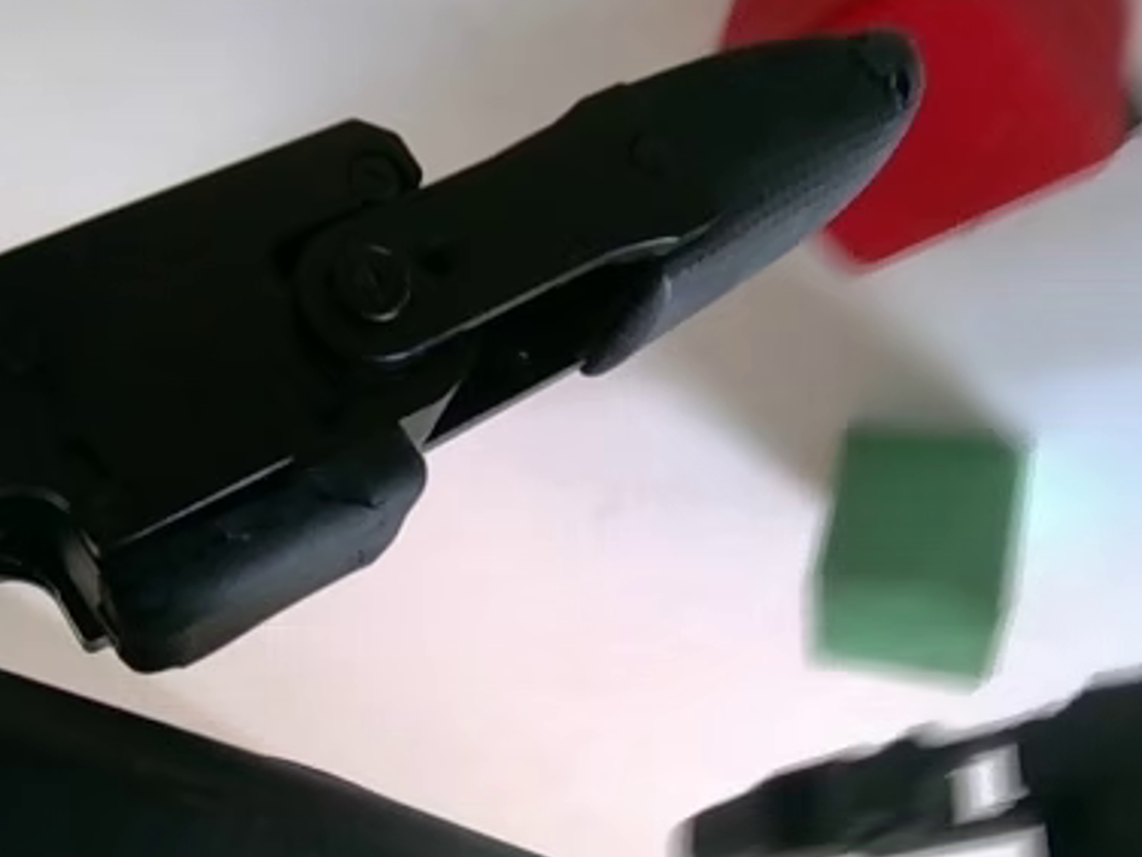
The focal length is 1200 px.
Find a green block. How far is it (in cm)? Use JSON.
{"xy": [921, 551], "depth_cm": 29.3}
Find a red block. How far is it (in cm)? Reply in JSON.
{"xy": [946, 44], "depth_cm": 17.3}
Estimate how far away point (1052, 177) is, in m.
0.18
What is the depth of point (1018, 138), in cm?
18.2
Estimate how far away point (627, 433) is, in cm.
35.1
